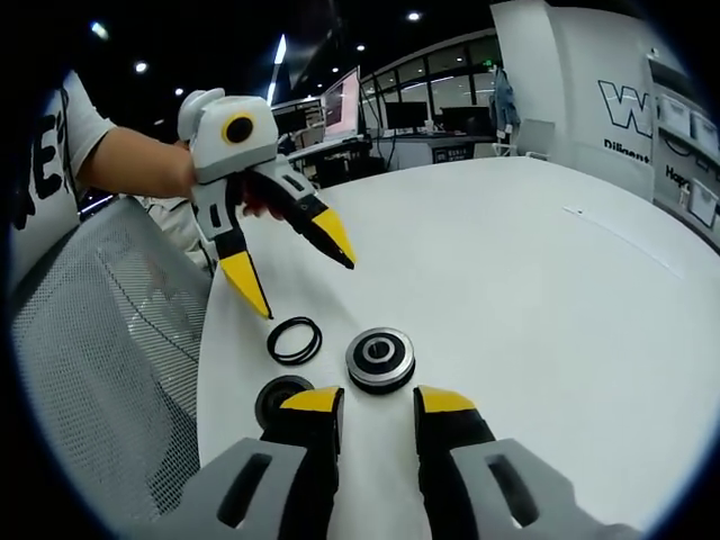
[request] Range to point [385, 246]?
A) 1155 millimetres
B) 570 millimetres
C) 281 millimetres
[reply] C)
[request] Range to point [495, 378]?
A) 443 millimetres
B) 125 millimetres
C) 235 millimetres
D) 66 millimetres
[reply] B)
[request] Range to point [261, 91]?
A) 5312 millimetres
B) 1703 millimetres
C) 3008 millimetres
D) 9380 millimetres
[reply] C)
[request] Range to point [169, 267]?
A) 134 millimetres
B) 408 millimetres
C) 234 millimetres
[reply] C)
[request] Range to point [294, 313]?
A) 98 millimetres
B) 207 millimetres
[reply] B)
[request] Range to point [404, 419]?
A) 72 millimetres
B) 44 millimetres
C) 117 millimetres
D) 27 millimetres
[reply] C)
